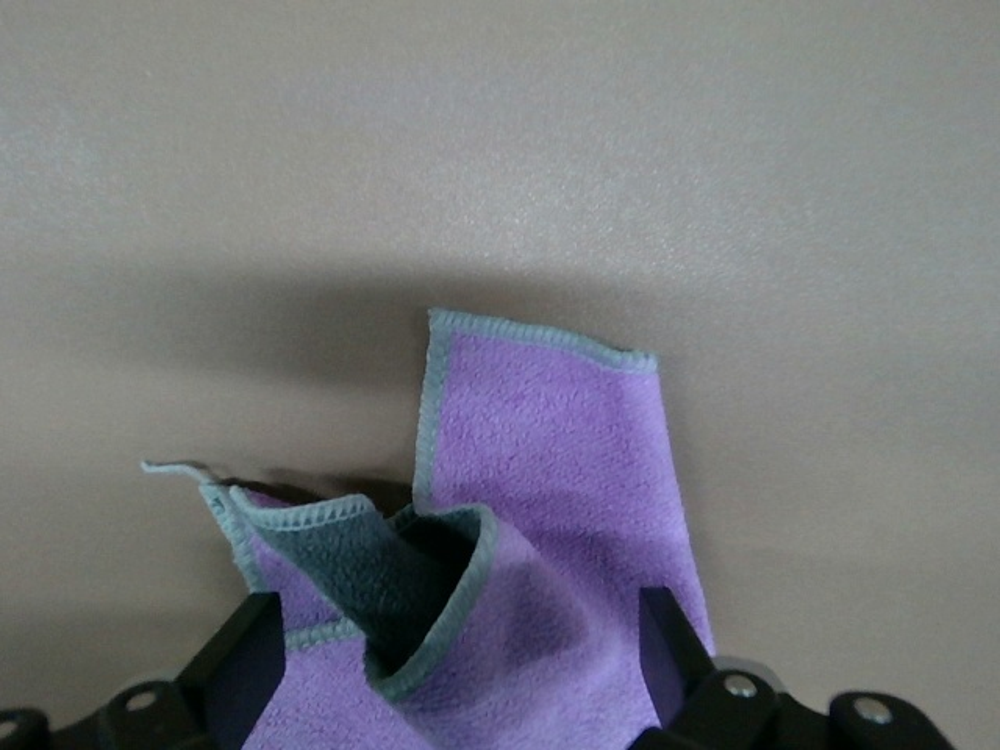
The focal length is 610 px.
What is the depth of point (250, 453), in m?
0.178
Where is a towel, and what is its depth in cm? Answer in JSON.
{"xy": [471, 621], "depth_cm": 14.0}
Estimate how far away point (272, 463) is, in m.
0.179
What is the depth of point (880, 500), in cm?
17.5
